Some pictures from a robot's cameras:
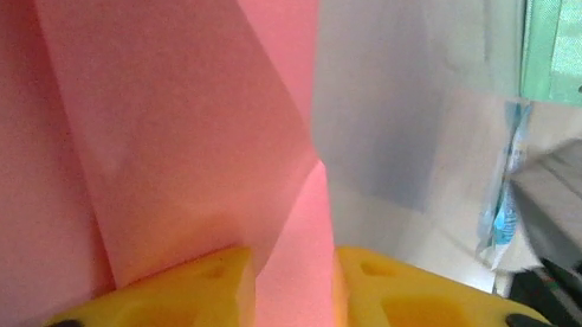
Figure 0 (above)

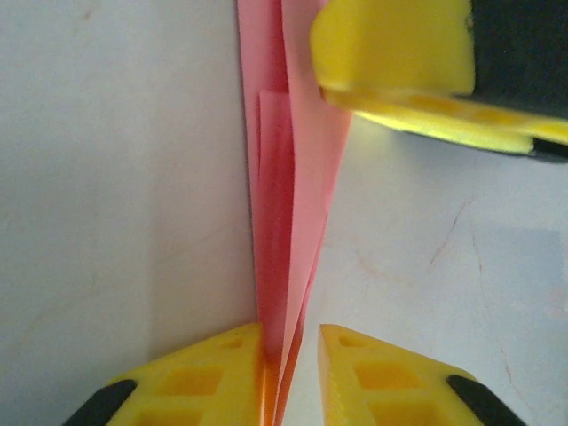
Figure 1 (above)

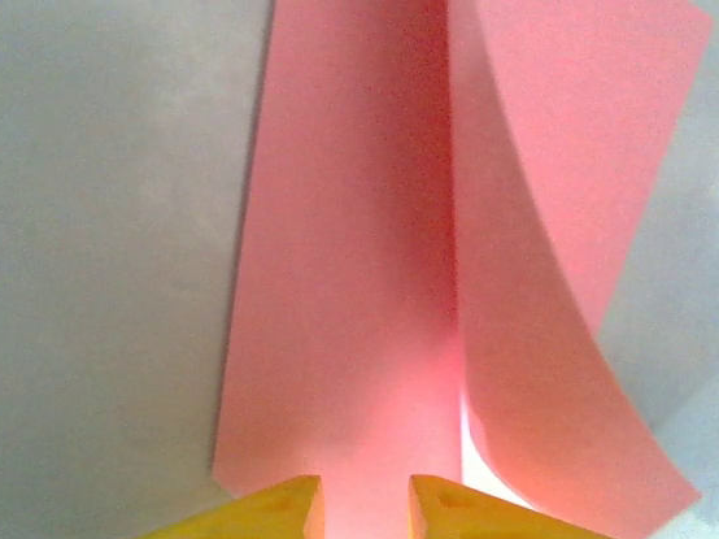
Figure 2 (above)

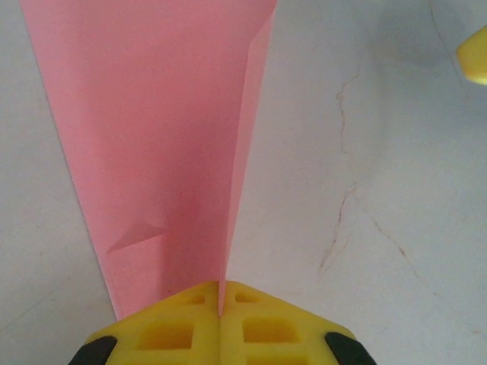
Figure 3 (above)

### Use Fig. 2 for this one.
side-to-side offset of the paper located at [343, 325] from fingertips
4 mm to the left, approximately.

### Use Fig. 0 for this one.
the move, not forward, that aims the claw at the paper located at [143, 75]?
Just 23 mm to the left and 44 mm up.

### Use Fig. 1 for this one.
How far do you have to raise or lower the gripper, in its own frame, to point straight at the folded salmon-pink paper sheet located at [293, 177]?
Estimate: 40 mm up.

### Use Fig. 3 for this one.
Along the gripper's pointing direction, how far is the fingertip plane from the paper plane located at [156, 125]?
49 mm more.

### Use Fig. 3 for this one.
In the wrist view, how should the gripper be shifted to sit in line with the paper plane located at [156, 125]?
Needs 23 mm to the left and 35 mm up to point at the paper plane located at [156, 125].

